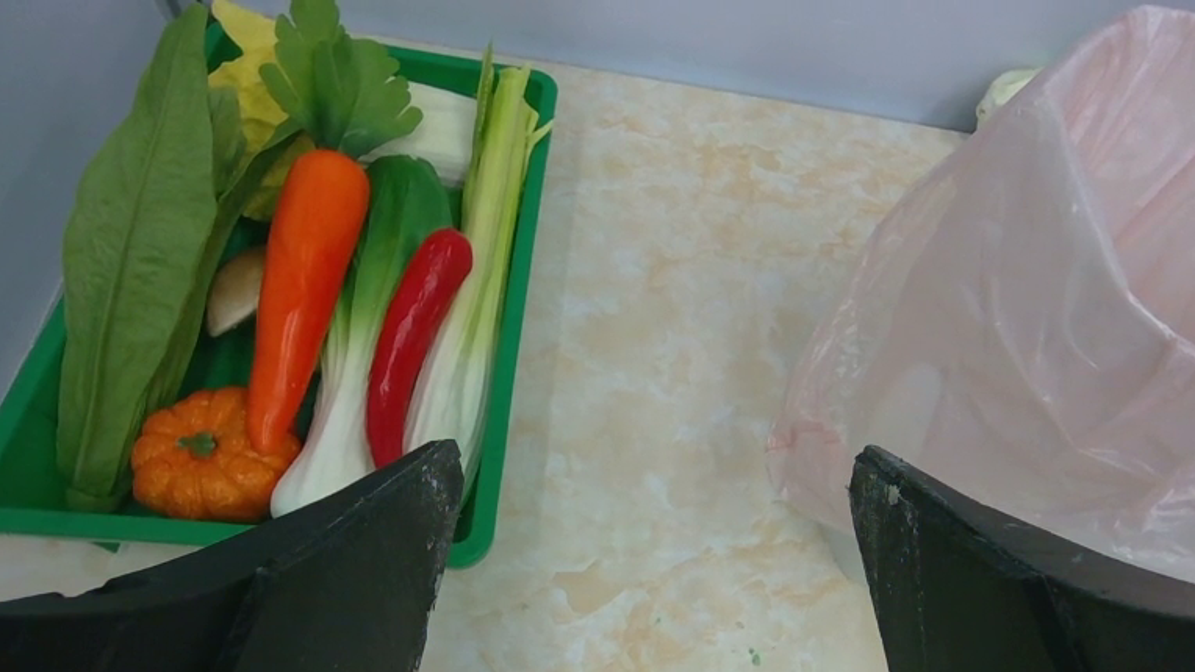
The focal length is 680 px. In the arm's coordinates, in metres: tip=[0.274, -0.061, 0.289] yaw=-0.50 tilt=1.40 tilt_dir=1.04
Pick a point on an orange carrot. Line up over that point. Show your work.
Orange carrot: pixel (318, 222)
Going straight down, the gripper lands at: (560, 650)
Gap right in the picture ≈ -0.153 m
Gap up in the picture ≈ 0.198 m
Picture right, in the arm's axes = (cos(yaw), sin(yaw)) = (cos(-0.50), sin(-0.50)) = (0.878, -0.479)
Picture up, in the arm's axes = (-sin(yaw), cos(yaw)) = (0.479, 0.878)
Move = gap right × picture right + gap up × picture up = -0.153 × (0.878, -0.479) + 0.198 × (0.479, 0.878) = (-0.039, 0.247) m
New position = tip + move = (0.274, -0.061) + (-0.039, 0.247) = (0.235, 0.186) m
Distance to move = √((-0.039)² + 0.247²) = 0.250 m
Already lined up (within 0.02 m)? 0.250 ≥ 0.02, so no
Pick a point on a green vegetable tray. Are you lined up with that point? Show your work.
Green vegetable tray: pixel (17, 485)
Going straight down, the gripper lands at: (560, 650)
Gap right in the picture ≈ -0.271 m
Gap up in the picture ≈ 0.060 m
Picture right, in the arm's axes = (cos(yaw), sin(yaw)) = (cos(-0.50), sin(-0.50)) = (0.878, -0.479)
Picture up, in the arm's axes = (-sin(yaw), cos(yaw)) = (0.479, 0.878)
Move = gap right × picture right + gap up × picture up = -0.271 × (0.878, -0.479) + 0.060 × (0.479, 0.878) = (-0.209, 0.182) m
New position = tip + move = (0.274, -0.061) + (-0.209, 0.182) = (0.065, 0.121) m
Distance to move = √((-0.209)² + 0.182²) = 0.277 m
Lined up (within 0.02 m)? 0.277 ≥ 0.02, so no
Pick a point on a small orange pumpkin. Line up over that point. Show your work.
Small orange pumpkin: pixel (202, 480)
Going straight down, the gripper lands at: (560, 650)
Gap right in the picture ≈ -0.187 m
Gap up in the picture ≈ 0.064 m
Picture right, in the arm's axes = (cos(yaw), sin(yaw)) = (cos(-0.50), sin(-0.50)) = (0.878, -0.479)
Picture up, in the arm's axes = (-sin(yaw), cos(yaw)) = (0.479, 0.878)
Move = gap right × picture right + gap up × picture up = -0.187 × (0.878, -0.479) + 0.064 × (0.479, 0.878) = (-0.134, 0.146) m
New position = tip + move = (0.274, -0.061) + (-0.134, 0.146) = (0.140, 0.085) m
Distance to move = √((-0.134)² + 0.146²) = 0.198 m
Already lined up (within 0.02 m)? 0.198 ≥ 0.02, so no
